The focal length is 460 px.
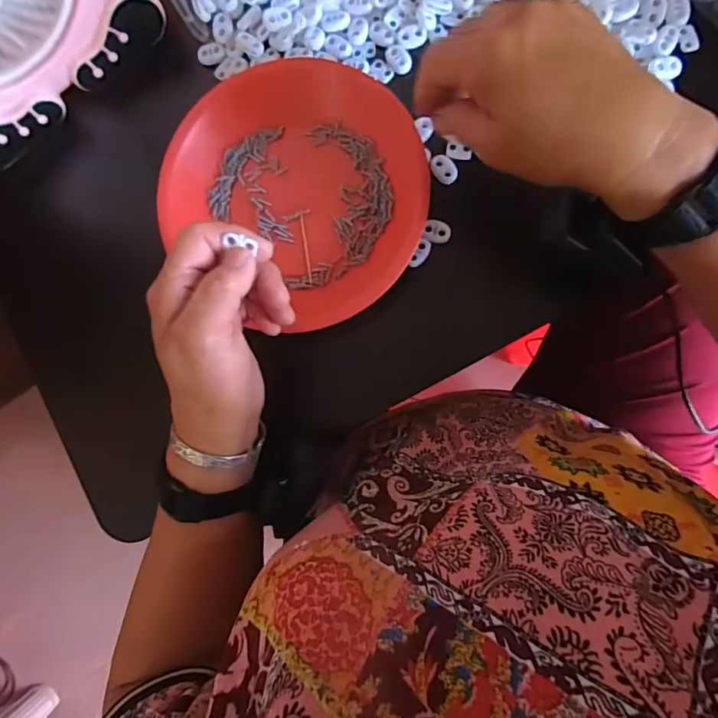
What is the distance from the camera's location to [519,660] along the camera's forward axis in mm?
187

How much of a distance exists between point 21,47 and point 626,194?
0.427 meters

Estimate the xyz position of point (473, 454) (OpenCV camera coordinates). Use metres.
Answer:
(0.079, 0.066, 0.321)

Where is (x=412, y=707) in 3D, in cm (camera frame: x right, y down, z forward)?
(2.1, 13.6, 18.1)

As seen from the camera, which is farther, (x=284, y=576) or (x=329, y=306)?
(x=329, y=306)

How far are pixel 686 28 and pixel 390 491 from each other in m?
0.377

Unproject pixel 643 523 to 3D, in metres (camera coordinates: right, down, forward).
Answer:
(0.131, 0.076, 0.214)

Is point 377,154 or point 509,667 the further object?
point 377,154

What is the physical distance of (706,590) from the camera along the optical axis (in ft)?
0.611

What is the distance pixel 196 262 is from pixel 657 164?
0.752ft

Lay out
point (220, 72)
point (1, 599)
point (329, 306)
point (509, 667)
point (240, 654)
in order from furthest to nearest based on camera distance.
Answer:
point (1, 599)
point (220, 72)
point (329, 306)
point (240, 654)
point (509, 667)

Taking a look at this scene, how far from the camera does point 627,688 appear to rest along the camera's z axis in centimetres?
16.4

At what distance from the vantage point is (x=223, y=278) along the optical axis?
24.1cm

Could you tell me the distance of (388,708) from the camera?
18.0cm

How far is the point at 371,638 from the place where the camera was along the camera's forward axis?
206mm

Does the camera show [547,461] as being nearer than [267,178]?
Yes

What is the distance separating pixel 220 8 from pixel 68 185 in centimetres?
20.5

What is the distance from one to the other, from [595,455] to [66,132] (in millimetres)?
474

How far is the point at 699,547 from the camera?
0.200 m

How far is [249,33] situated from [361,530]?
37.4cm

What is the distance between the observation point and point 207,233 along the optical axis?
0.825 feet

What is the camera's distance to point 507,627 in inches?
7.74

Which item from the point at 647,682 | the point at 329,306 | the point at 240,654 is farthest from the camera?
the point at 329,306
